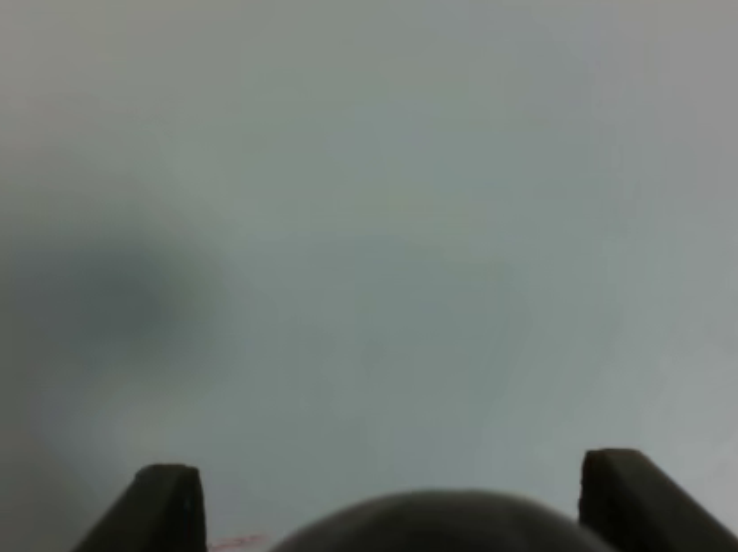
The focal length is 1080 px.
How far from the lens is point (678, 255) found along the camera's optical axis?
0.179 metres

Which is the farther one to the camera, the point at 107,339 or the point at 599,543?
the point at 107,339

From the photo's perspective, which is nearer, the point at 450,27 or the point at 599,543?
the point at 599,543

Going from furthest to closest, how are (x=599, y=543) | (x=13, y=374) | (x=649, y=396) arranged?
(x=649, y=396) > (x=13, y=374) > (x=599, y=543)

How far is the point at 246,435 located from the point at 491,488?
4.0cm

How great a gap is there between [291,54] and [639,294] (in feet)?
0.223

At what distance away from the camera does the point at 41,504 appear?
0.156 meters

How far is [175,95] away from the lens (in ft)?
0.520

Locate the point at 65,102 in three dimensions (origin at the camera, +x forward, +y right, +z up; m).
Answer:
(0.155, -0.043, 0.025)

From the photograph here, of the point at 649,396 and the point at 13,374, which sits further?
the point at 649,396

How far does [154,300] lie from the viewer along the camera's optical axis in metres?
0.158

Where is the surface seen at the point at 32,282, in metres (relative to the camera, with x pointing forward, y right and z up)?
(0.154, -0.048, -0.001)

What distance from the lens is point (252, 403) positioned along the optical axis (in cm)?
16.2

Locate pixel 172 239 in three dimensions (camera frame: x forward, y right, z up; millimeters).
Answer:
(159, -29, 5)

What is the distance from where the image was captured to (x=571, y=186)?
174 millimetres

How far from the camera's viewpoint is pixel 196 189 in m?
0.160

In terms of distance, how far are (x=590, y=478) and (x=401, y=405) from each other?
0.194ft

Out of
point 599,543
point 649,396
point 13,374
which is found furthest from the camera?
point 649,396

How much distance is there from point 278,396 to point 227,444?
0.034ft

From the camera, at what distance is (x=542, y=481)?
17.4cm

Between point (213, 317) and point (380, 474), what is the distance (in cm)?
3.6

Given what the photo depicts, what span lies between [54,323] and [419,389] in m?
0.056

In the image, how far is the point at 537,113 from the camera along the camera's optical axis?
6.79 inches
